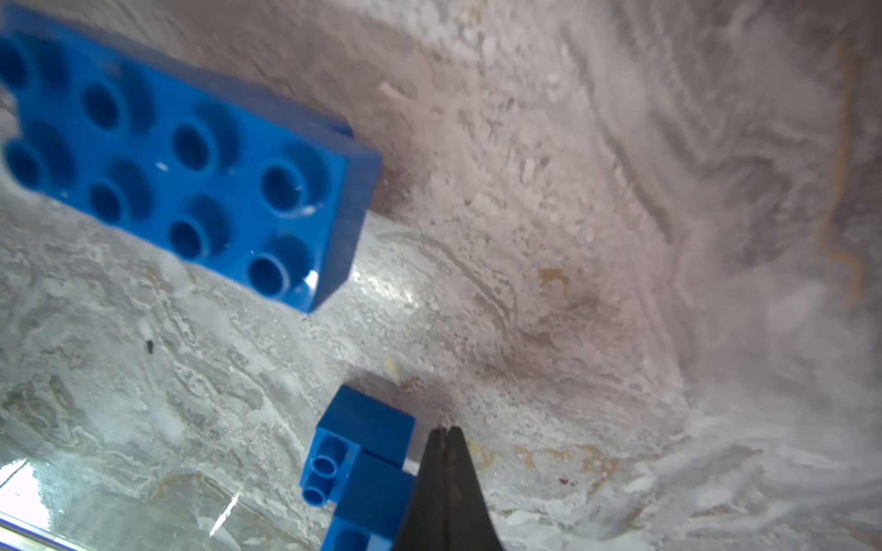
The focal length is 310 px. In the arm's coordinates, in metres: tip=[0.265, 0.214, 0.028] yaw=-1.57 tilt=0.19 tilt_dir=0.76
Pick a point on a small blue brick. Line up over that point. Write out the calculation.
Small blue brick: at (372, 508)
Where the gripper would land: (450, 396)
Offset right in the picture ≈ -0.020 m
Offset up in the picture ≈ -0.014 m
Picture right, in the arm's axes = (cos(yaw), sin(yaw)) = (cos(-1.57), sin(-1.57)) = (0.001, -1.000)
Picture up, in the arm's axes = (-sin(yaw), cos(yaw)) = (1.000, 0.001)
Move = offset right · picture right + offset up · picture up = -0.020 · (0.001, -1.000) + (-0.014) · (1.000, 0.001) = (-0.014, 0.020) m
Target = tip + move = (0.265, 0.214) + (-0.014, 0.020) = (0.251, 0.234) m
Length of the move = √((-0.014)² + 0.020²) = 0.024 m
Lined up to begin with (within 0.02 m)? 0.024 ≥ 0.02, so no
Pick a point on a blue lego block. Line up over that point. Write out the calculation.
Blue lego block: at (359, 425)
Where the gripper would land: (450, 396)
Offset right in the picture ≈ -0.031 m
Offset up in the picture ≈ -0.006 m
Picture right, in the arm's axes = (cos(yaw), sin(yaw)) = (cos(-1.57), sin(-1.57)) = (0.001, -1.000)
Picture up, in the arm's axes = (-sin(yaw), cos(yaw)) = (1.000, 0.001)
Move = offset right · picture right + offset up · picture up = -0.031 · (0.001, -1.000) + (-0.006) · (1.000, 0.001) = (-0.006, 0.031) m
Target = tip + move = (0.265, 0.214) + (-0.006, 0.031) = (0.259, 0.245) m
Length of the move = √((-0.006)² + 0.031²) = 0.032 m
Lined up to begin with (within 0.02 m)? 0.032 ≥ 0.02, so no
